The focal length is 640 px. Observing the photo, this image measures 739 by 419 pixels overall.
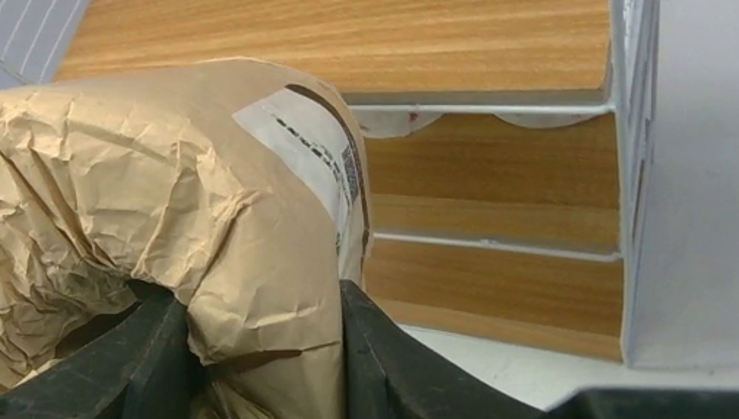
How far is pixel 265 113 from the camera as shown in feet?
0.442

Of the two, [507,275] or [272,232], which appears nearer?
[272,232]

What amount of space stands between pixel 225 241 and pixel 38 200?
0.038 meters

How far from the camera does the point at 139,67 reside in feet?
1.063

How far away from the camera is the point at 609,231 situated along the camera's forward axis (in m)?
0.373

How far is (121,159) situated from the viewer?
10.8 centimetres

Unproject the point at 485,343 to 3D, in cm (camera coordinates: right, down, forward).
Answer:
(10.7, 12.8, 62.5)

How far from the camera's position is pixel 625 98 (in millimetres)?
233

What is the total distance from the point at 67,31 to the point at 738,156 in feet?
1.887

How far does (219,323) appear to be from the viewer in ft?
0.355

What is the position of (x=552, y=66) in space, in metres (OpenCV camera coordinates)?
(0.065, -0.052, 0.240)

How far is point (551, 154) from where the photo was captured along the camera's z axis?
40.4 centimetres

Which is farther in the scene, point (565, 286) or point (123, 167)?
point (565, 286)

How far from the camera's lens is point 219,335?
0.109 metres

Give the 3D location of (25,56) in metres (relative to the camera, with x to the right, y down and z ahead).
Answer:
(-0.192, -0.086, 0.329)

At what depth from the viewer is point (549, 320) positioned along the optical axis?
603 mm

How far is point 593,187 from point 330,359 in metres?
0.305

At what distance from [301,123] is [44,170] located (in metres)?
0.057

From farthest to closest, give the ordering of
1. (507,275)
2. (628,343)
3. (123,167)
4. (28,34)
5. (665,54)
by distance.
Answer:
(665,54) > (507,275) > (628,343) > (28,34) > (123,167)

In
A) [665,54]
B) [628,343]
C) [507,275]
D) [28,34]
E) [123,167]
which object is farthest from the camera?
[665,54]

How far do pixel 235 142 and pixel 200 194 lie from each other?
0.043 ft

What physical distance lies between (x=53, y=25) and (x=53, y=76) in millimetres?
30

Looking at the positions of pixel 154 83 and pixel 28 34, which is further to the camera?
pixel 28 34
